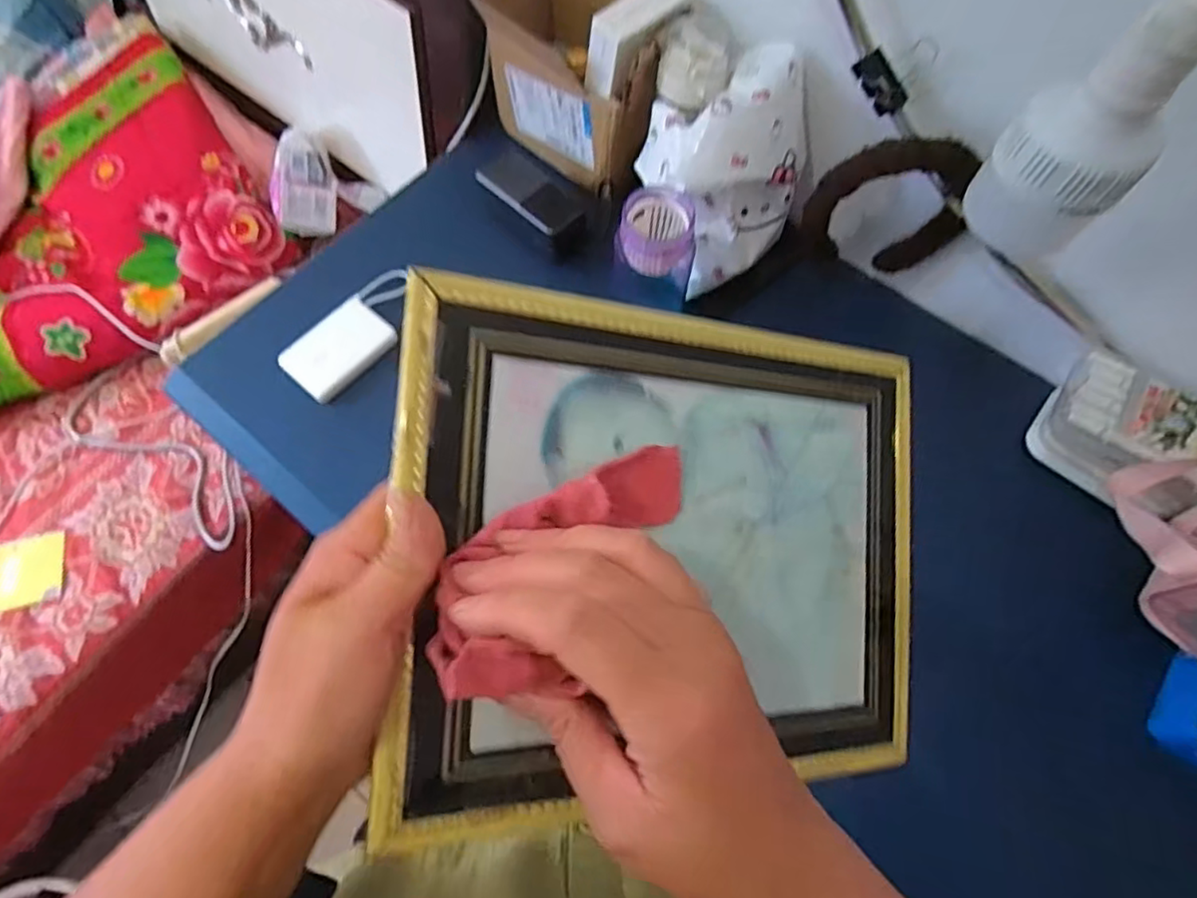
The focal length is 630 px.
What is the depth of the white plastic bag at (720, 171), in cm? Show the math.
Opposite edges: (747, 50), (745, 271)
Actual span ~ 21.8 cm
Span in pixels = sqrt((747 - 745)**2 + (271 - 50)**2) = 221 px
Depth = focal length * actual span / span in pixels = 630 * 21.8 / 221 = 62.1 cm
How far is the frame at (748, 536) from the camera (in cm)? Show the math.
Opposite edges: (417, 265), (417, 851)
Actual span ~ 26.3 cm
Span in pixels = 851 - 265 = 586 px
Depth = focal length * actual span / span in pixels = 630 * 26.3 / 586 = 28.3 cm
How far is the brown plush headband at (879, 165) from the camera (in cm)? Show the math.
Opposite edges: (796, 226), (965, 225)
Actual span ~ 15.9 cm
Span in pixels = sqrt((965 - 796)**2 + (226 - 225)**2) = 169 px
Depth = focal length * actual span / span in pixels = 630 * 15.9 / 169 = 59.3 cm
